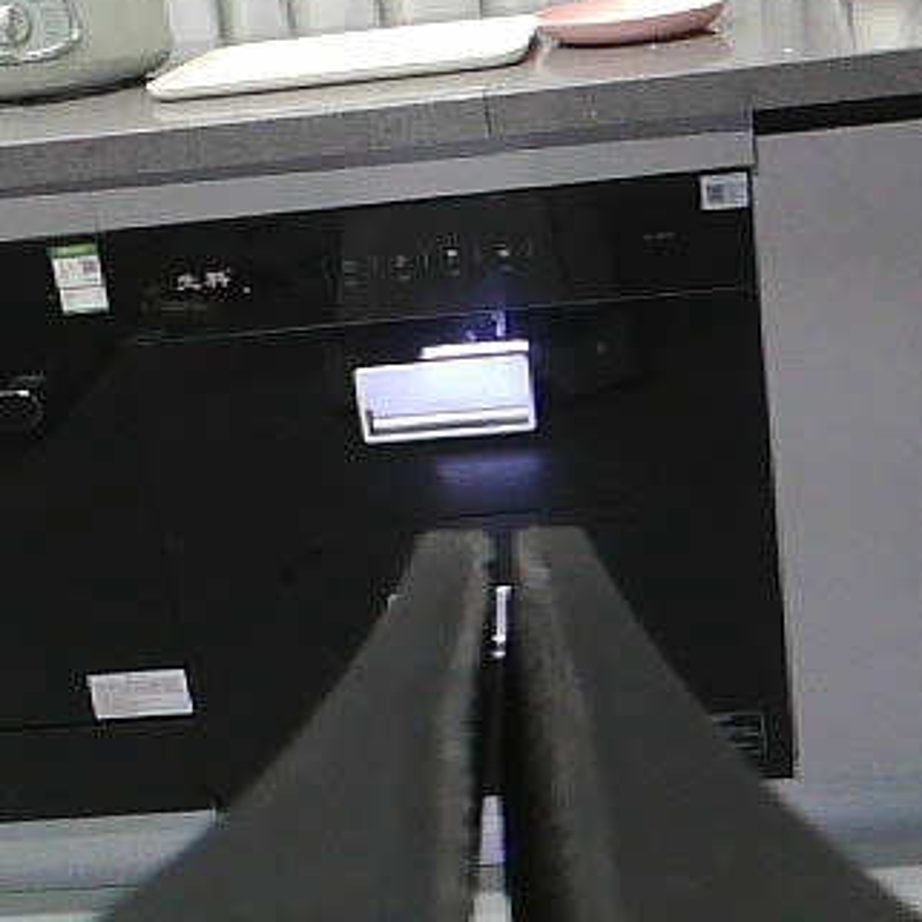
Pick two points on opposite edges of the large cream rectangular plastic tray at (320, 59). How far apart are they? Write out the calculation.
Real span ≈ 38.3 cm
Edges: (152, 77), (529, 37)
Apparent span = √((529 − 152)² + (77 − 37)²) = 379 px
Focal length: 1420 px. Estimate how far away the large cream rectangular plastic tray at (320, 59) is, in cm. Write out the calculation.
Depth = focal length × real span ÷ apparent span = 1420 × 38.3 ÷ 379 = 143.5 cm
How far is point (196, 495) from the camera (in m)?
1.37
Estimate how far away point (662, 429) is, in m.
1.32
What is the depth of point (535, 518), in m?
1.36
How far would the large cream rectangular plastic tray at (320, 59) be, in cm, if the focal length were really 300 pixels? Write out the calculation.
Depth = focal length × real span ÷ apparent span = 300 × 38.3 ÷ 379 = 30.3 cm
